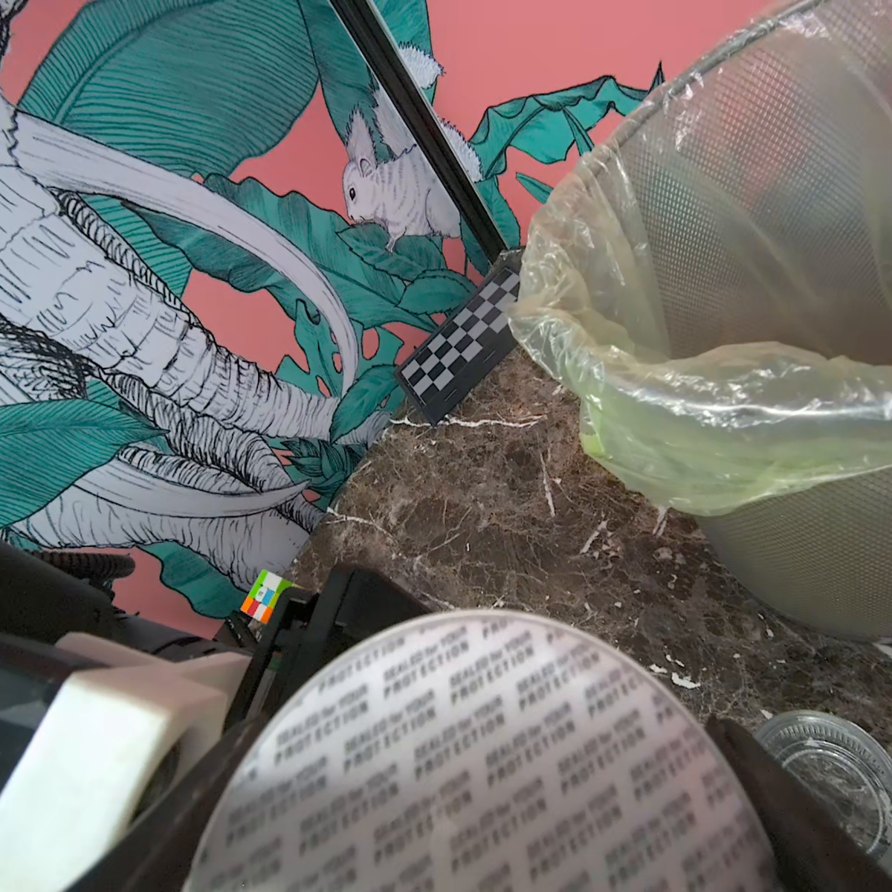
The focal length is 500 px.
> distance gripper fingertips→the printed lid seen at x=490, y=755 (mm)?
27 mm
